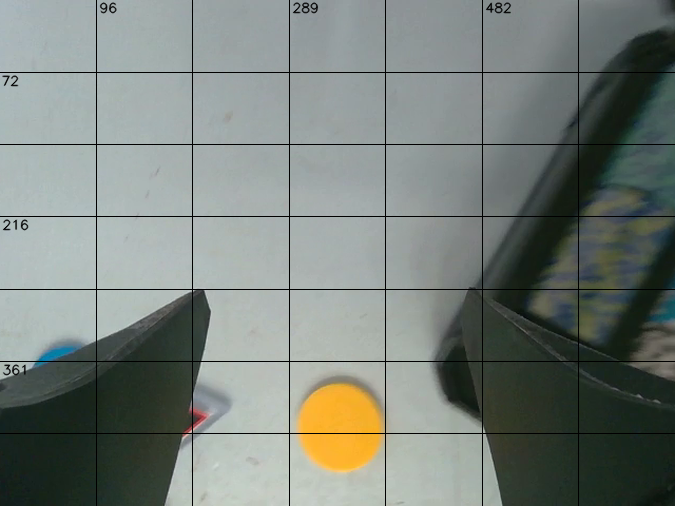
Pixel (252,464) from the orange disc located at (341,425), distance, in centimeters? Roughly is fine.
Approximately 6cm

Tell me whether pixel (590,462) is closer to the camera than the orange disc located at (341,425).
Yes

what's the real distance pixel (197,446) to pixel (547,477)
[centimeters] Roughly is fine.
Approximately 23cm

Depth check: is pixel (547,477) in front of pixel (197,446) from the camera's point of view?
Yes

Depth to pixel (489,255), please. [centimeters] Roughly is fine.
Approximately 27cm

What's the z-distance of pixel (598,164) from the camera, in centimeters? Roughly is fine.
Approximately 21cm

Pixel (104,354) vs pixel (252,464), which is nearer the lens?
Pixel (104,354)

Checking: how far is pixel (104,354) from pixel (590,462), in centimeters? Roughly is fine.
Approximately 9cm

